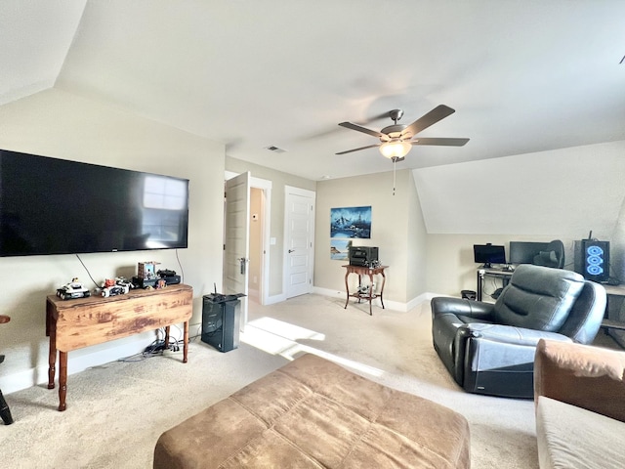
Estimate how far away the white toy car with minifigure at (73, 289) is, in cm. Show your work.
Opposite edges: (55, 291), (90, 291)
Actual span ≈ 26.9 cm
Apparent span = 90 − 55 = 35 px
Focal length ≈ 260 px
Distance from the camera = focal length × actual span / apparent span = 260 × 26.9 / 35 = 199.8 cm
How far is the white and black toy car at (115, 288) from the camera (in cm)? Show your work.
Opposite edges: (100, 289), (131, 285)
Actual span ≈ 25.8 cm
Apparent span = √((131 − 100)² + (289 − 285)²) = 31 px
Distance from the camera = focal length × actual span / apparent span = 260 × 25.8 / 31 = 216.4 cm
